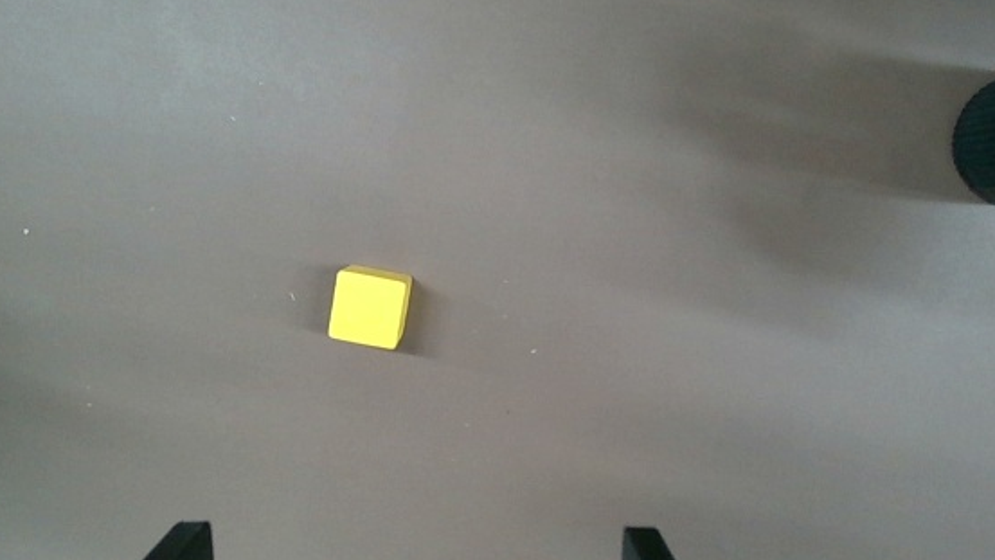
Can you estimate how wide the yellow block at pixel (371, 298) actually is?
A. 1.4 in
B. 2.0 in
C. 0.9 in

B.

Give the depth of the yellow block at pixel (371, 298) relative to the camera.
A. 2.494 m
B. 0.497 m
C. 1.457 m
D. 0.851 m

B.

